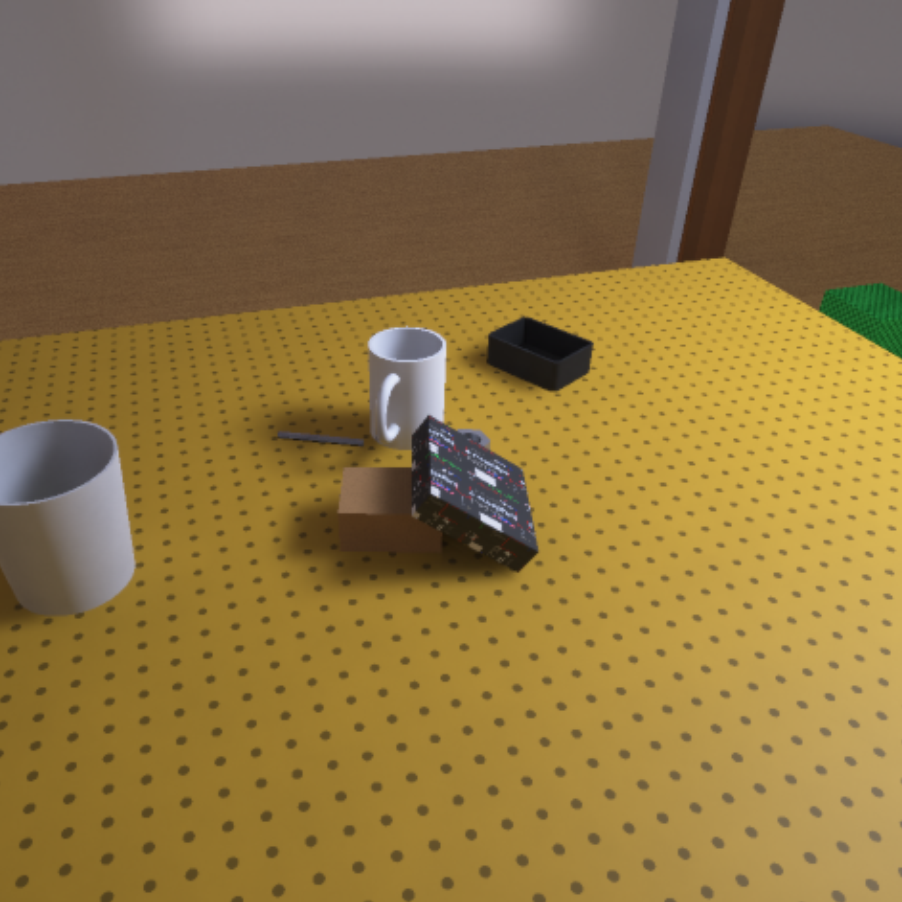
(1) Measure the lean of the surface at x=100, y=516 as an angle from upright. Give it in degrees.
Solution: 4 deg
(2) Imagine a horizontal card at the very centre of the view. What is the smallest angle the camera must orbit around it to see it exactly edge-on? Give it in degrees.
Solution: 34 deg
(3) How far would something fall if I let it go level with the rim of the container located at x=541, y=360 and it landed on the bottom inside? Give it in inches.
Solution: 1.2 inches
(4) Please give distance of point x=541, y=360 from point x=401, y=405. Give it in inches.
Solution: 7.1 inches
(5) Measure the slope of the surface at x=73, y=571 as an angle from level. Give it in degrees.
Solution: 86 deg
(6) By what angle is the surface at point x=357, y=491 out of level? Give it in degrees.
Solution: 0 deg
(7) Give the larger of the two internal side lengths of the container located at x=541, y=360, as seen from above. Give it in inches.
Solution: 3.3 inches
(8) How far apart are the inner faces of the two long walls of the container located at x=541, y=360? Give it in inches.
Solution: 2.3 inches
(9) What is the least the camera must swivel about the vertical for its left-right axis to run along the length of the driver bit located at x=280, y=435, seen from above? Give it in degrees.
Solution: 7 deg
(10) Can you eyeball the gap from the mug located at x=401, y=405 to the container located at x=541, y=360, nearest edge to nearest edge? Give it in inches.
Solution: 4.6 inches
